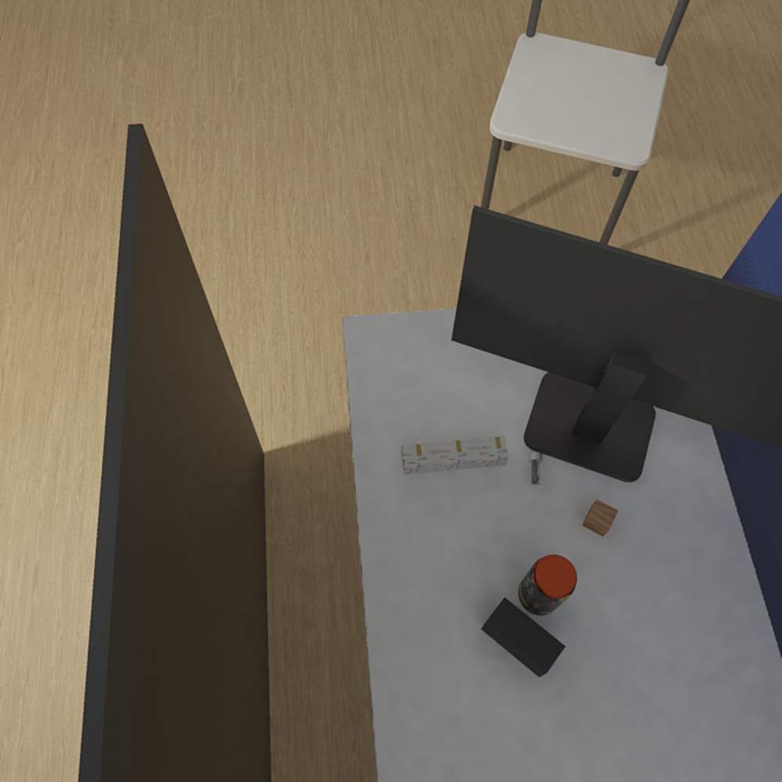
How far are the monitor at 618,341 and the box at 523,637 from each other? I need it in cm.
48
Find the depth of the box at 523,637. I need it in cm.
120
Which one is closer to the lens, the monitor at 618,341 or the bolt at 535,468, in this image?
monitor
Give the depth of the jar at 547,585 relative to the camera. I need it in cm.
116
Please compute the straight-line distance between the bolt at 535,468 and the jar at 547,585. I need it in cm.
26
